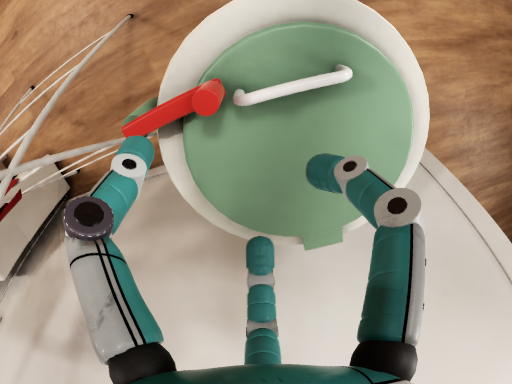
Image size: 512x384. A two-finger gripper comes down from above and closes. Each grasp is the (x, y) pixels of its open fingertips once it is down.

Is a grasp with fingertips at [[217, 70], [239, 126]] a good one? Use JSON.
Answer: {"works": false, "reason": "off_balance"}

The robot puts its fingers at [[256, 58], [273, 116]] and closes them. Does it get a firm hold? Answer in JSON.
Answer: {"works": true}

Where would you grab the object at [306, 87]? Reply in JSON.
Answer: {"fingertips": [[286, 65], [294, 97]]}

